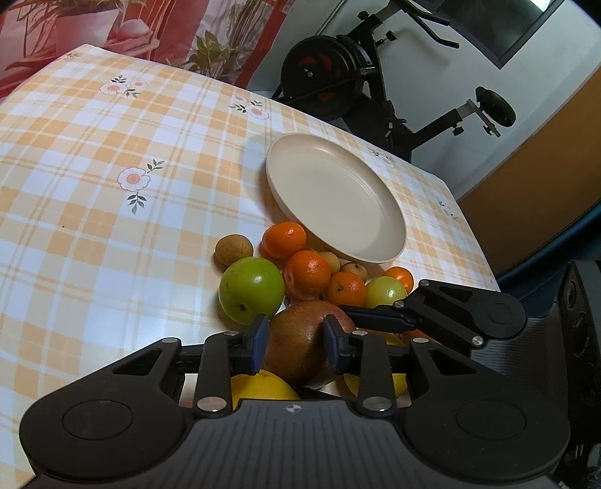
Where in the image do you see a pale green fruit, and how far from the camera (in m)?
(385,293), 0.238 m

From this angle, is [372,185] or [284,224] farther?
[372,185]

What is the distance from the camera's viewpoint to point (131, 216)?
0.199 m

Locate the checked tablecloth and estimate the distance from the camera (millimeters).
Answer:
[112, 226], 186 millimeters

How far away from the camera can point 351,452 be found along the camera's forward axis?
4.5 cm

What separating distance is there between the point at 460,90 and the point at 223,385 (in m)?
1.566

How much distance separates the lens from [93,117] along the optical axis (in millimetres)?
224

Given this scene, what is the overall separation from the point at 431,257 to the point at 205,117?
0.375m

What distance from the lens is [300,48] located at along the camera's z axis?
3.826 ft

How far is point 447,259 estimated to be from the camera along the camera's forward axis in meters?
0.421

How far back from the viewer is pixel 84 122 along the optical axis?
21.4 centimetres

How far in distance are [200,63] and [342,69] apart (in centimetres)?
74.6

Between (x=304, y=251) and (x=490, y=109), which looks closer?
(x=304, y=251)

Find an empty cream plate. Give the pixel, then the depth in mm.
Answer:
(338, 195), 341 mm

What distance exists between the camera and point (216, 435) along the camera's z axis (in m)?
0.049

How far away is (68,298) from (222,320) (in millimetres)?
115

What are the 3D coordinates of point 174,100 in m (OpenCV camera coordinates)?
(-0.156, -0.202, 0.303)

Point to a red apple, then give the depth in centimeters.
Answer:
[300, 338], 15.1 centimeters

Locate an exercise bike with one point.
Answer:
(375, 75)

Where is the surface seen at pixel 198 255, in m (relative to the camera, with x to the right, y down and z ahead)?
(-0.076, 0.000, 0.213)

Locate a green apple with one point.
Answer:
(251, 289)

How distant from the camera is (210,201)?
24.7 centimetres

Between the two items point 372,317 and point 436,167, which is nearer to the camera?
point 372,317
